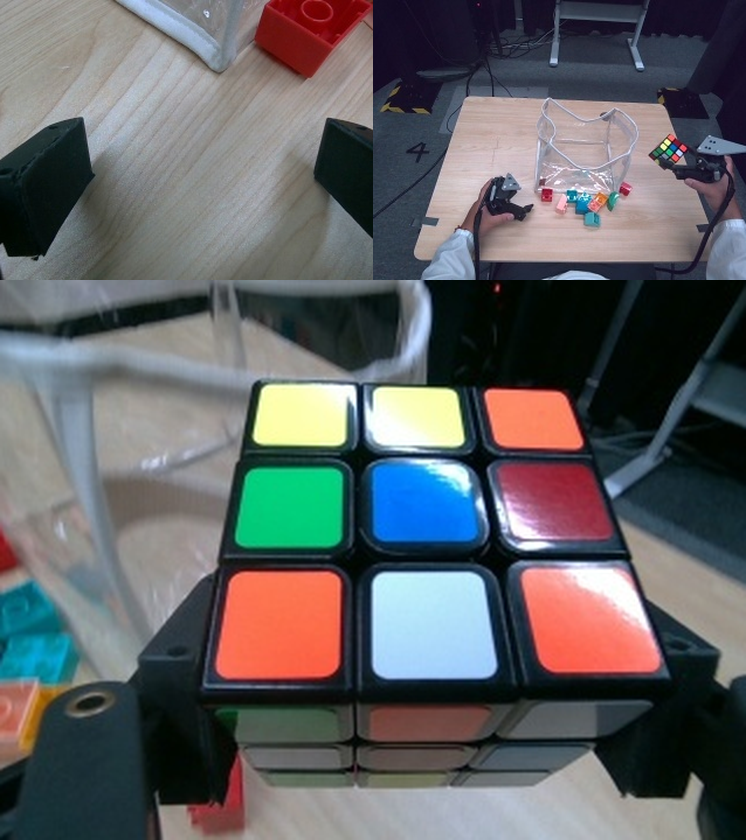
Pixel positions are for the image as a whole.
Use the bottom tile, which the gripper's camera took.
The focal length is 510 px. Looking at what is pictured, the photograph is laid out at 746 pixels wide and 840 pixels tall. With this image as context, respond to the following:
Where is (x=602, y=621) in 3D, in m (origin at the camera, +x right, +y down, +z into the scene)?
(0.029, 0.008, 0.066)

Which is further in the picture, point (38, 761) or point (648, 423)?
point (648, 423)

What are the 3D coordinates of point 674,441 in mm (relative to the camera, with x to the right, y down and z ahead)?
(1120, -438, 1902)

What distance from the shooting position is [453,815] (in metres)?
0.257

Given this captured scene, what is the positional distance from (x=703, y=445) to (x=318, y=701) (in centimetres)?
224.1

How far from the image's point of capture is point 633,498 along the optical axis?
1.679 meters

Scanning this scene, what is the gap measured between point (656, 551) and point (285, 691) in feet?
1.493

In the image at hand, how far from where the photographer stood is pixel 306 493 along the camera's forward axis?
75 mm

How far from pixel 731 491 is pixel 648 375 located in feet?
1.682

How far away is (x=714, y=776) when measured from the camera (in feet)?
0.213

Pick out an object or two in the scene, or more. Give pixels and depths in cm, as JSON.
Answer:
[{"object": "scrambled puzzle cube", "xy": [427, 570], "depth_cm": 6.9}]

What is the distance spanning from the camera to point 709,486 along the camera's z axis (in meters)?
1.793

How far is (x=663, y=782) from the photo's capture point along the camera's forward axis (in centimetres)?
7.4

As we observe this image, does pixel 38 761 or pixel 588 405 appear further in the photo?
pixel 588 405

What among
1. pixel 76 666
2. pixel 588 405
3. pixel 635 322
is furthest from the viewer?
pixel 588 405

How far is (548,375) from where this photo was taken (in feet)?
6.989

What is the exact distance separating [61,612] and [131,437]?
21.0 centimetres

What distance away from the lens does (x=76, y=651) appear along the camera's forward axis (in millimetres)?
286
